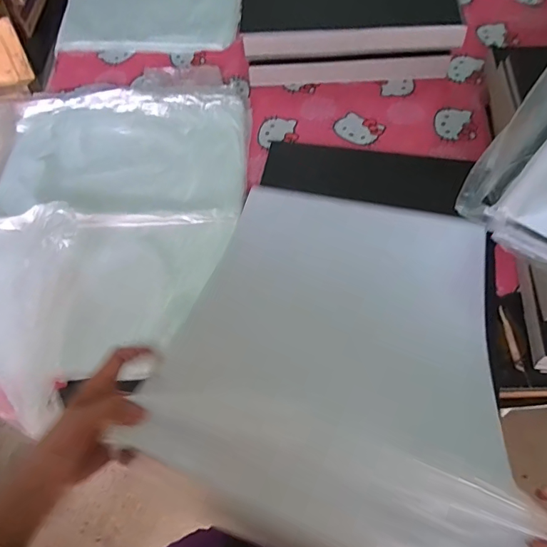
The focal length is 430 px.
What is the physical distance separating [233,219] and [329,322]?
233 millimetres

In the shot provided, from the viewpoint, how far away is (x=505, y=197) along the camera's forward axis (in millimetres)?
531

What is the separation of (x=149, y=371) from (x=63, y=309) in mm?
289

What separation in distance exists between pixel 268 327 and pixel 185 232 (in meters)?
0.216

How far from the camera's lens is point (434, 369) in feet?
1.950

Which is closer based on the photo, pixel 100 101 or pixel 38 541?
pixel 100 101

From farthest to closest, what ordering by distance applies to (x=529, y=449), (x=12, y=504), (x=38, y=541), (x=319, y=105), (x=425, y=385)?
(x=529, y=449) → (x=38, y=541) → (x=319, y=105) → (x=425, y=385) → (x=12, y=504)

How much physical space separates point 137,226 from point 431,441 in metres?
0.560

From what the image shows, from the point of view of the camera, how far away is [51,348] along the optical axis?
2.014 ft

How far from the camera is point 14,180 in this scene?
804 mm

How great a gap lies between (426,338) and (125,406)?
17.05 inches

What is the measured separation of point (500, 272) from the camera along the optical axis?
0.658 meters

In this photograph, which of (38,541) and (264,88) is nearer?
(264,88)

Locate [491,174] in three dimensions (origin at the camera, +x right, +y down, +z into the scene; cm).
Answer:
(27.8, -12.5, 56.5)

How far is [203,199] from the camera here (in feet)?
2.462

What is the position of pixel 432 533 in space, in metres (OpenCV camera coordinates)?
(0.131, 0.214, 0.337)

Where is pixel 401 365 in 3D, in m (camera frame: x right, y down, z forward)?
(0.187, 0.135, 0.617)

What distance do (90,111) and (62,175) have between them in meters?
0.182

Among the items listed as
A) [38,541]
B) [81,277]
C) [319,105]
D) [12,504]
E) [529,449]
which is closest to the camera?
[12,504]

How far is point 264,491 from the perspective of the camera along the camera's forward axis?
59.1cm

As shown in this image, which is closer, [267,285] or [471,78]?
[267,285]

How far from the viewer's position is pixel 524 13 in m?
0.991

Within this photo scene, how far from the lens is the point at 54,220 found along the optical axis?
2.177 feet
